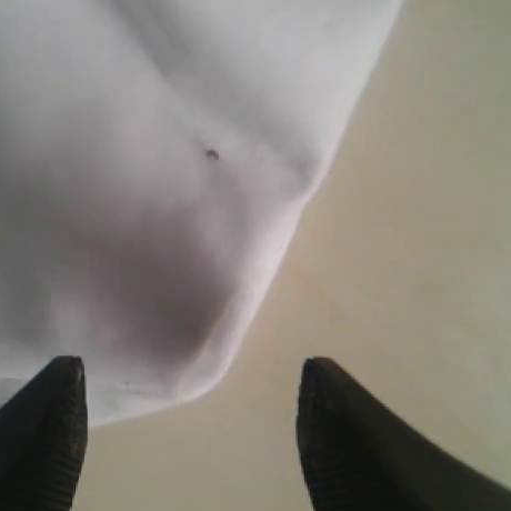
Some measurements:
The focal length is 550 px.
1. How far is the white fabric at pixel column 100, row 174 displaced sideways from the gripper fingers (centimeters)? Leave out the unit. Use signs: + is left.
2.3
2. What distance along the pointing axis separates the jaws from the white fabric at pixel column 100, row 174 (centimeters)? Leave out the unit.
4.0
